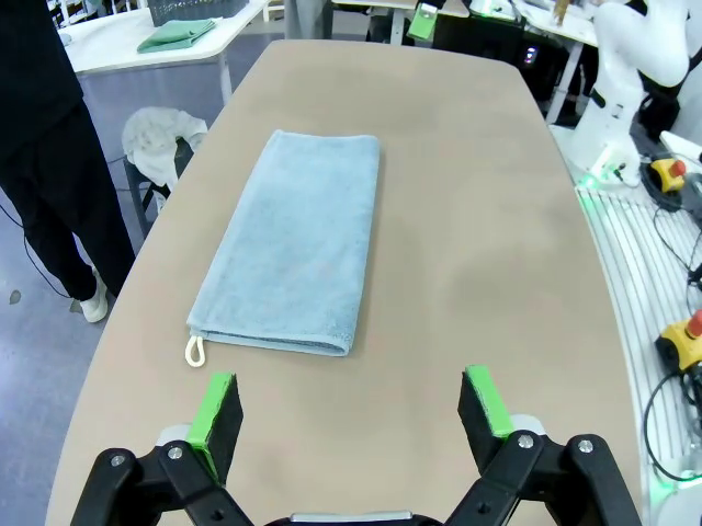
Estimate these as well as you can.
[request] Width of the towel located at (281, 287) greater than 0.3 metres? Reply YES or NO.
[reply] NO
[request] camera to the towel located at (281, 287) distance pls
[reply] ~16.8 inches
